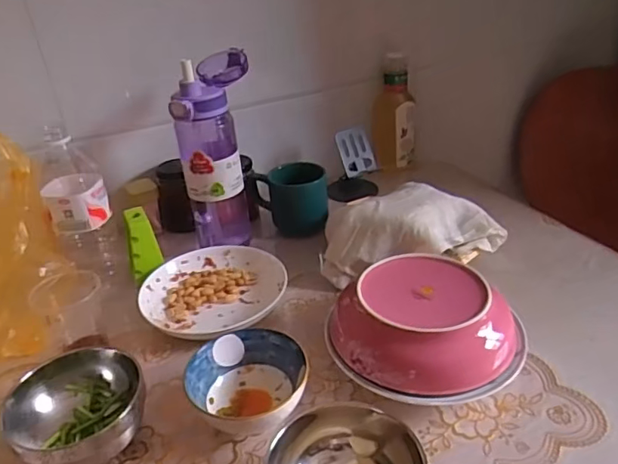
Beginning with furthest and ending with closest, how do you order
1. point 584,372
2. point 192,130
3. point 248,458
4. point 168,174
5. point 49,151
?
point 168,174 → point 192,130 → point 49,151 → point 584,372 → point 248,458

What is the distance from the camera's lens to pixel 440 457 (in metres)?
0.456

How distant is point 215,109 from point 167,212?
20.9cm

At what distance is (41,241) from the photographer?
2.004ft

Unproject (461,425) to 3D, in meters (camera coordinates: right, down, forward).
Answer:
(0.140, 0.176, 0.485)

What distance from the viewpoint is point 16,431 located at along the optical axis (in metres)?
0.464

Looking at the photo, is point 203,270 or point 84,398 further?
point 203,270

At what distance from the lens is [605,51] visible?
3.689 feet

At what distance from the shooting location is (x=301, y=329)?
61.2 centimetres

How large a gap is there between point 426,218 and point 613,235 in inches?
24.16

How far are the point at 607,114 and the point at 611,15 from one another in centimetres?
25.4

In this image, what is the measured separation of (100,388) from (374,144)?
0.616m

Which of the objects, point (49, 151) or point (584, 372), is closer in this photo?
point (584, 372)

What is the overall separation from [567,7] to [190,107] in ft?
3.379

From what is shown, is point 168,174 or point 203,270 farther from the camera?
point 168,174

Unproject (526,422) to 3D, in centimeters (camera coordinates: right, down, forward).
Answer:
(19.8, 17.3, 48.3)

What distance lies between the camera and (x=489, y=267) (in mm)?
686

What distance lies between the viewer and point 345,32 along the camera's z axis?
1999 millimetres

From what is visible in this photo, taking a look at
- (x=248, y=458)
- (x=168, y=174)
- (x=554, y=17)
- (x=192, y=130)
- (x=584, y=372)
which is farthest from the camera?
(x=554, y=17)

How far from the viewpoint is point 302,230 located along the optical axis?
782mm

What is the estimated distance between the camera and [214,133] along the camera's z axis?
684mm

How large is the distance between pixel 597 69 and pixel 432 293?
87.5cm

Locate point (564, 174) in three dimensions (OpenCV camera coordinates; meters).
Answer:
(0.551, -0.125, 1.146)
